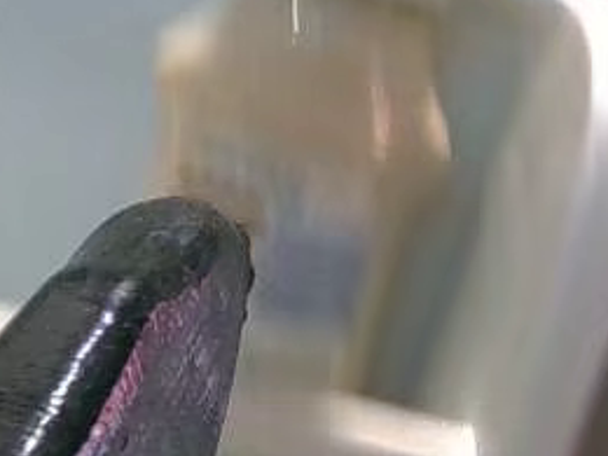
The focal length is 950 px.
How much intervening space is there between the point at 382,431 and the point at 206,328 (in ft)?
0.26

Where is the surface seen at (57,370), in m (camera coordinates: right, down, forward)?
(-0.017, 0.010, 0.071)

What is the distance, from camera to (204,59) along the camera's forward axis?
15.7 cm

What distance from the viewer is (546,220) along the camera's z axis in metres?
0.15

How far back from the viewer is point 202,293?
8.7 cm

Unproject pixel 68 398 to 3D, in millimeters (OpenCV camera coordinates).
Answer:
(-16, 12, 68)

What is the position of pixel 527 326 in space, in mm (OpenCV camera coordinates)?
(37, 16, 152)

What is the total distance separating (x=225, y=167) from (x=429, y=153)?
0.108ft

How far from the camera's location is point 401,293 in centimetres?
17.8

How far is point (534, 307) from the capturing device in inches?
5.96

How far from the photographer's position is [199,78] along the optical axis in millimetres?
158

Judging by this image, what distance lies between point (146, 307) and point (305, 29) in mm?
84

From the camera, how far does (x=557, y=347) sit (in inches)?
5.84

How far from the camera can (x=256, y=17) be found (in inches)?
6.02

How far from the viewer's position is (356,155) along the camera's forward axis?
0.15 m
